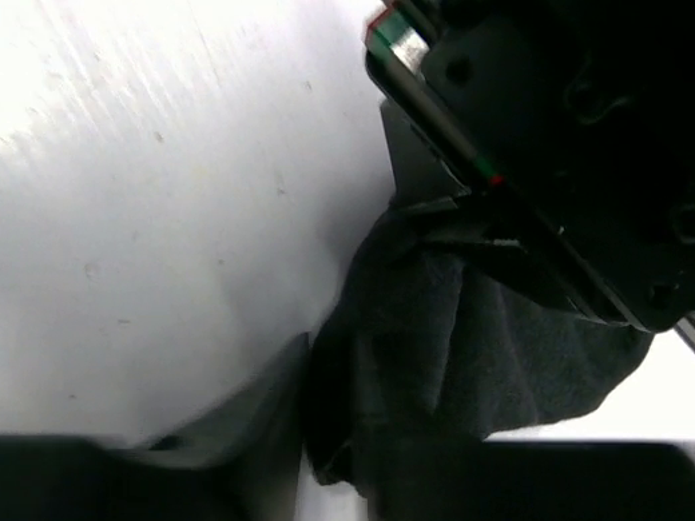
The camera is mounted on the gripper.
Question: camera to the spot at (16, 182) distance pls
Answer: About 0.113 m.

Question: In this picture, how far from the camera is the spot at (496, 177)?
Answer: About 0.080 m.

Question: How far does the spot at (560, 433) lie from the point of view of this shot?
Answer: About 0.226 m.

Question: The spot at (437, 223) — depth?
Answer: About 0.130 m.

